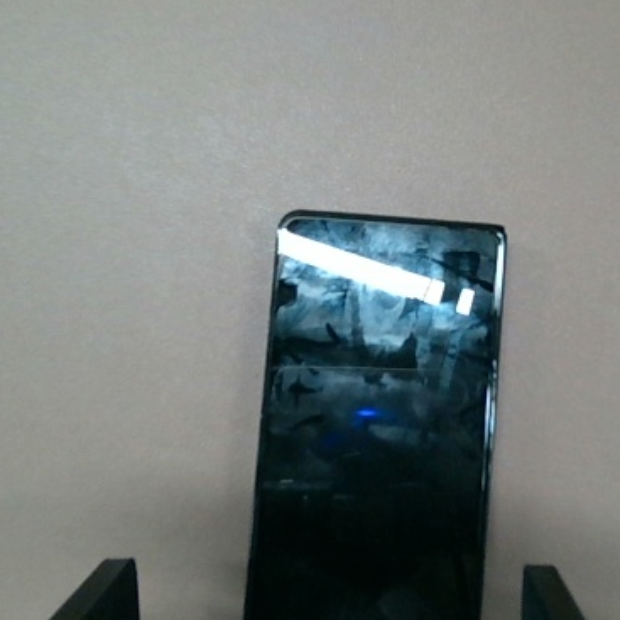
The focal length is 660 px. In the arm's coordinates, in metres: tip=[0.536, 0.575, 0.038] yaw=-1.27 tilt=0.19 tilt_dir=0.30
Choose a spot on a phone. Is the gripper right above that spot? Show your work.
Phone: pixel (375, 475)
Spot straight below the gripper: (341, 553)
Offset right in the image ≈ 0.010 m
Offset up in the image ≈ 0.023 m
Image right, in the arm's axes = (cos(yaw), sin(yaw)) = (cos(-1.27), sin(-1.27)) = (0.296, -0.955)
Image up, in the arm's axes = (-sin(yaw), cos(yaw)) = (0.955, 0.296)
Move = offset right × image right + offset up × image up = 0.010 × (0.296, -0.955) + 0.023 × (0.955, 0.296) = (0.025, -0.003) m
New position = tip + move = (0.536, 0.575) + (0.025, -0.003) = (0.561, 0.572) m
Distance to move = √(0.025² + (-0.003)²) = 0.025 m
Lined up (within 0.02 m)? 0.025 ≥ 0.02, so no
